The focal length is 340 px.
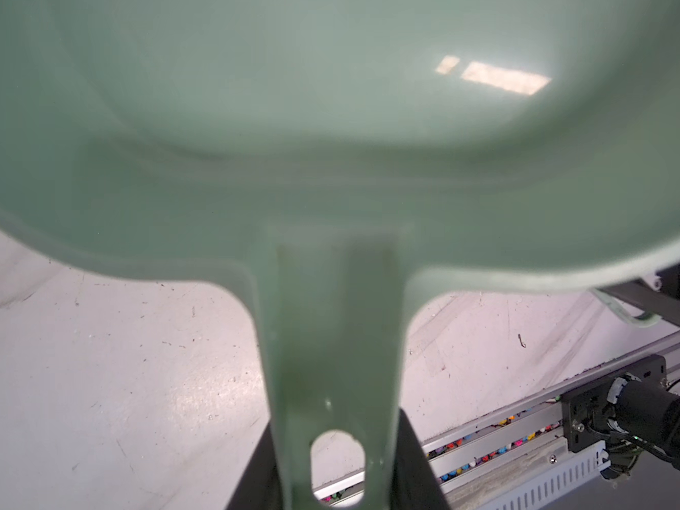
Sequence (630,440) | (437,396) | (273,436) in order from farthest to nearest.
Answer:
(630,440), (437,396), (273,436)

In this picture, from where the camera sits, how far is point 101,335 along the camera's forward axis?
0.833 ft

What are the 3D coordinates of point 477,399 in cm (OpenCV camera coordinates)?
(15.1, 14.7, 38.6)

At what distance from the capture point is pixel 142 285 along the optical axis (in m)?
0.260

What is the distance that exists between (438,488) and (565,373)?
45.9cm

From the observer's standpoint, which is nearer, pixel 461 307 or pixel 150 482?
pixel 150 482

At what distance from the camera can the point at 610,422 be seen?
0.452m

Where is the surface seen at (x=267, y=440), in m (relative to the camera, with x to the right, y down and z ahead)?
(-0.017, 0.040, 0.083)

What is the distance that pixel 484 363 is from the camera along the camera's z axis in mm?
386

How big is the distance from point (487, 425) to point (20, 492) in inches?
16.38

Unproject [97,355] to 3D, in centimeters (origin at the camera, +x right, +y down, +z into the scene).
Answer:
(-17.5, 6.7, 25.4)

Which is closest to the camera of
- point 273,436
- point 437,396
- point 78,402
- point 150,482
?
point 273,436

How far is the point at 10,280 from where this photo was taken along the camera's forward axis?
23.2 cm

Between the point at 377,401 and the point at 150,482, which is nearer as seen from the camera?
the point at 377,401

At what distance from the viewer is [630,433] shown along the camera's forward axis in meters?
0.441

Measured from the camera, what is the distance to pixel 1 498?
0.795ft

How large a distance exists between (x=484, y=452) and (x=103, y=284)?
0.409 metres

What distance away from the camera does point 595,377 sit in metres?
0.458

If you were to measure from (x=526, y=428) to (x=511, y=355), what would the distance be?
9.1 centimetres

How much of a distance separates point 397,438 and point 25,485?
302mm

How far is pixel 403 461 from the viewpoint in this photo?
0.075 metres

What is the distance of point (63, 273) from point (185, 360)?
10.3 cm

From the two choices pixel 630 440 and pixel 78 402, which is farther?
pixel 630 440
